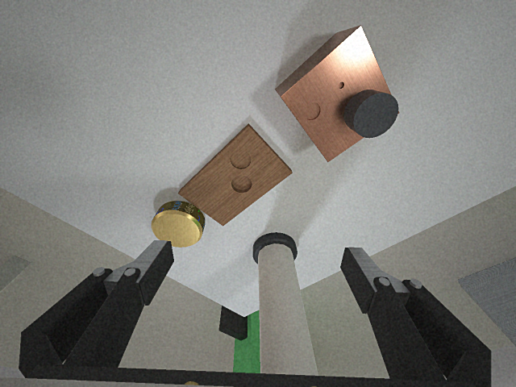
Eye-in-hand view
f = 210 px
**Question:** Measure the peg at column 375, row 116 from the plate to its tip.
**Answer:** 1.0 in.

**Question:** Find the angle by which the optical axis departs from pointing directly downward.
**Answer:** 33 deg.

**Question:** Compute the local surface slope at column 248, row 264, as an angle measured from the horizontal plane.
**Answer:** 0 deg.

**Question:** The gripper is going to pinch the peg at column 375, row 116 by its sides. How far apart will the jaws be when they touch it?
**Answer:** 1.7 in.

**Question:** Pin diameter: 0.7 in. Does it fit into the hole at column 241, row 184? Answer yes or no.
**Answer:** Yes.

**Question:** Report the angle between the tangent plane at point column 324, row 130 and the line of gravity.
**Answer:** 90 deg.

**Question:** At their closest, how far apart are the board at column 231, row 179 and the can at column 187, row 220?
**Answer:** 0.2 in.

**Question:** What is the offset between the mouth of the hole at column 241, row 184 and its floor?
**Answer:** 0.4 in.

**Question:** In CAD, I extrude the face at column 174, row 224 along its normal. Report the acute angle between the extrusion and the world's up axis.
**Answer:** 0 deg.

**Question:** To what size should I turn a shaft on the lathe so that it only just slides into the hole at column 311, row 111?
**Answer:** 0.7 in.

